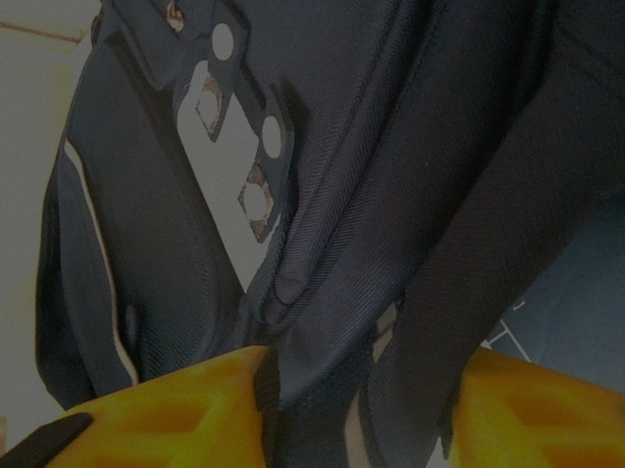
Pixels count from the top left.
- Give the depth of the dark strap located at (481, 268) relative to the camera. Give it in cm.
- About 7.4 cm.
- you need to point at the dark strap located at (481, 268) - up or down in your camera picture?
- Move up in the image.
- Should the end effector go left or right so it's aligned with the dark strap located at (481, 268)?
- Right, as far as I can tell.
